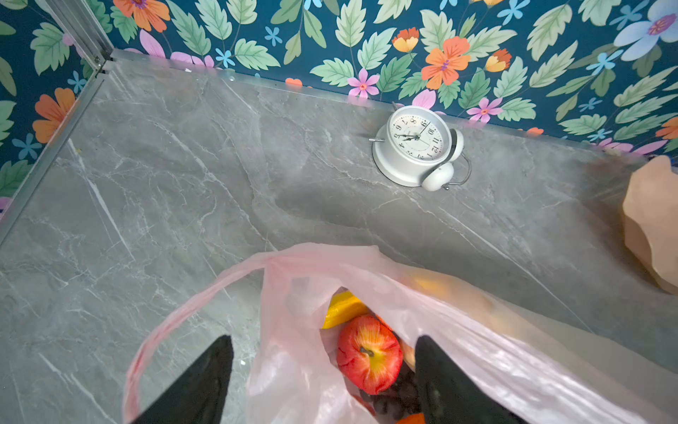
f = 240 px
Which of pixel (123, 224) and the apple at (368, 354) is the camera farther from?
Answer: pixel (123, 224)
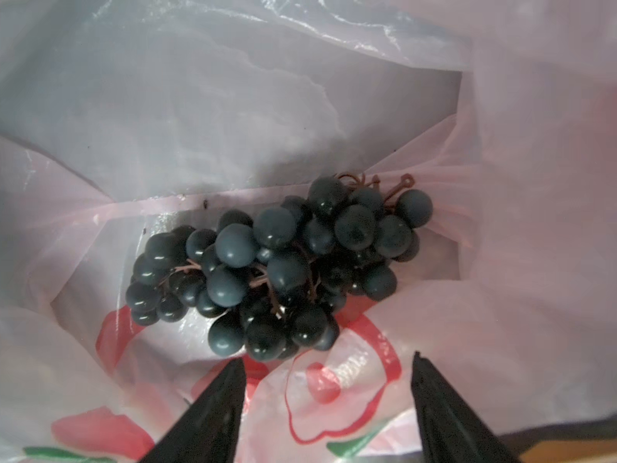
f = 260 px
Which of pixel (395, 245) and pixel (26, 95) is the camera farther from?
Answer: pixel (26, 95)
